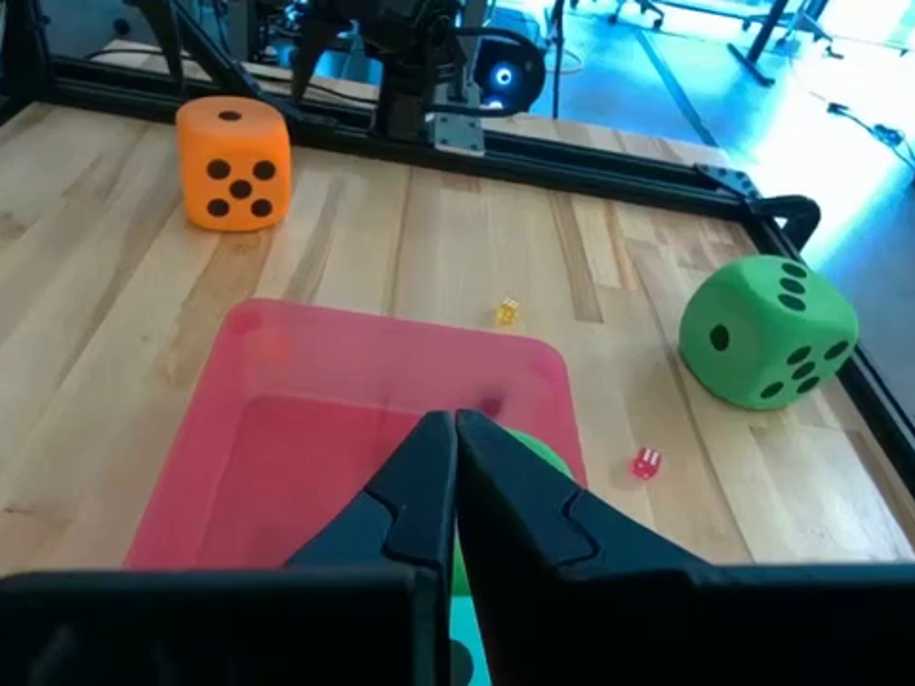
Input: Measured side to side, is the bright green die at (767,321) larger than 2 inches?
Output: yes
Input: Give an estimate of the distance between the tiny red die at (645,465) and the bright green die at (767,321).
Output: 4.9 inches
Input: Is the orange die at (233,141)'s width under 7 inches?
Output: yes
Input: i need the depth for the tiny red die at (645,465)
Output: 14.7 inches
